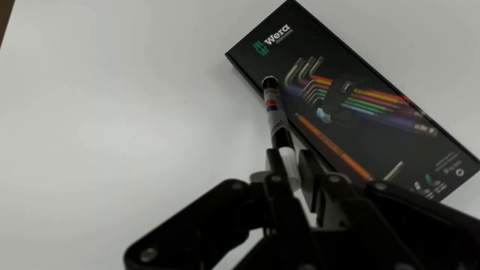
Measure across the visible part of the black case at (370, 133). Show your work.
Physical span: about 24.2 cm
Edges: (251, 30), (444, 198)
Apparent span = sqrt((444 - 251)^2 + (198 - 30)^2) = 256 px
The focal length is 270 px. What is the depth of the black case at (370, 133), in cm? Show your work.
Distance from the camera = focal length * physical span / apparent span = 270 * 24.2 / 256 = 25.5 cm
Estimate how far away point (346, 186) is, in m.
0.122
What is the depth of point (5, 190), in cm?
38.7
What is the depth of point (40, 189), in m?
0.372
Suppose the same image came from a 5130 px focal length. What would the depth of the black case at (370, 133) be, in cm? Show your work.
Distance from the camera = focal length * physical span / apparent span = 5130 * 24.2 / 256 = 484.9 cm
